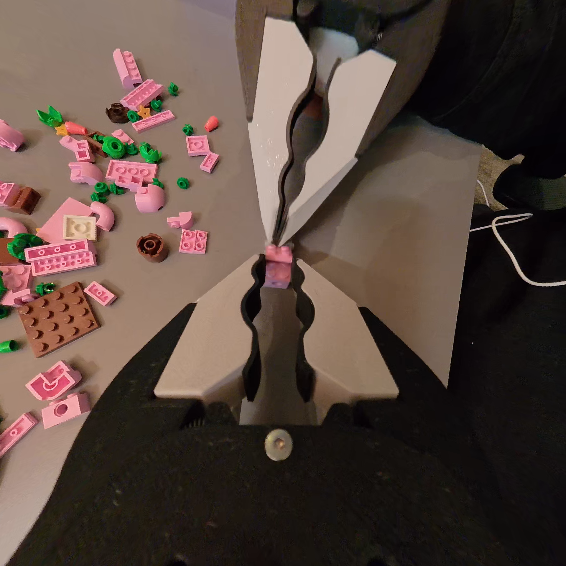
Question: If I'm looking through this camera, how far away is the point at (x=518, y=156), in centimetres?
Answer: 54cm, roughly.

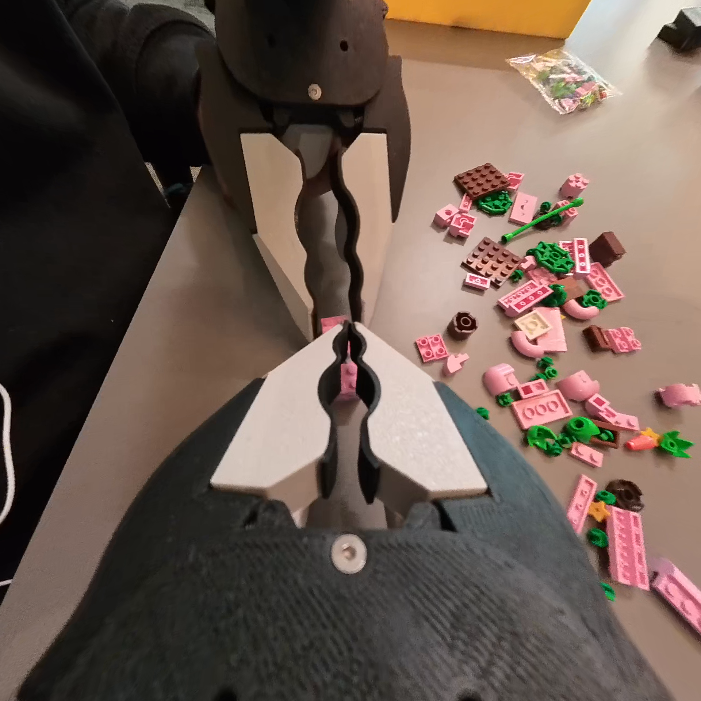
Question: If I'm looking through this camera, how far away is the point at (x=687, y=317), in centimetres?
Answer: 20cm, roughly.

